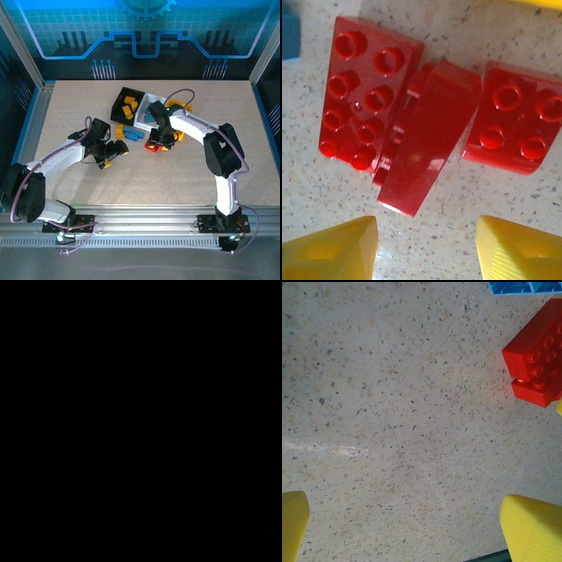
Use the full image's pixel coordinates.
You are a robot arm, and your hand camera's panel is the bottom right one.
planar TCP move to the red lego at pixel column 546, row 352: Right 11.5cm, up 4.0cm
the red lego at pixel column 546, row 352 forward offset from fingertips along the gripper's axis: 12.3cm
